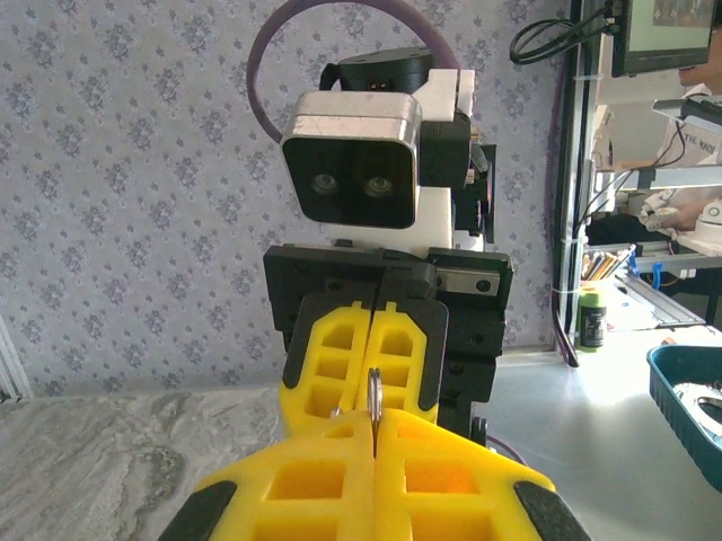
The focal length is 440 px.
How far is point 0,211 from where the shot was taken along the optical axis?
28.80 inches

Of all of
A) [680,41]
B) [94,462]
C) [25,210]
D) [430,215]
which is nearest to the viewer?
[430,215]

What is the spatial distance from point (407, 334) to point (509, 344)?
70.6 centimetres

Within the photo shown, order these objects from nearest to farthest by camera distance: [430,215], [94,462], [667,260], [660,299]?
[430,215] < [94,462] < [660,299] < [667,260]

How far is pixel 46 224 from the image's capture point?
0.74 meters

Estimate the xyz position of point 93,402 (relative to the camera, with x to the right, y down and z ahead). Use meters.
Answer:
(-0.462, 0.223, 0.741)

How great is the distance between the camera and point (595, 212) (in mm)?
680

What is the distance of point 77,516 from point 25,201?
0.51 m

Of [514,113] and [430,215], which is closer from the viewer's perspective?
[430,215]

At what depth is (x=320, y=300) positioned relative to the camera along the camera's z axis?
0.16 meters

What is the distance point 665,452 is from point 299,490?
0.64 meters

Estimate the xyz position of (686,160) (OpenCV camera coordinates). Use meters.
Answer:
(0.499, -0.173, 0.683)

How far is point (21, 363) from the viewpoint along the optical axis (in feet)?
2.73

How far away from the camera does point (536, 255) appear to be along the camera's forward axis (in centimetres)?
74.6

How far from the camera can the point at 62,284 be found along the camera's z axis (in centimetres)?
77.7

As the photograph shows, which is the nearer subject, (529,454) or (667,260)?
(529,454)

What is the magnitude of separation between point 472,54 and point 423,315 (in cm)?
60.5

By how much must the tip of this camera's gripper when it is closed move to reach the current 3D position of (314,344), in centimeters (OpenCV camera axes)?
(-1.9, -1.0, 5.9)

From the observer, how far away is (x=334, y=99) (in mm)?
139

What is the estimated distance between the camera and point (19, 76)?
660 millimetres

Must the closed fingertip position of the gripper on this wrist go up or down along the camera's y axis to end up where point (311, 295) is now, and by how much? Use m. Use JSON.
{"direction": "up", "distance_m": 0.026}

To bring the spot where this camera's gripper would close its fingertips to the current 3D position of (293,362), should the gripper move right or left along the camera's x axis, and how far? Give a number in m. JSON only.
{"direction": "left", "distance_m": 0.026}

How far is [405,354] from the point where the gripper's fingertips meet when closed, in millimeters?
63

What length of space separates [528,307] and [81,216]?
2.557ft

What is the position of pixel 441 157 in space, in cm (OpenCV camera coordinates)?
(2.4, -3.6, 14.1)

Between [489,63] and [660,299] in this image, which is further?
[660,299]

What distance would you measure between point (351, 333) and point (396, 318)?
17mm
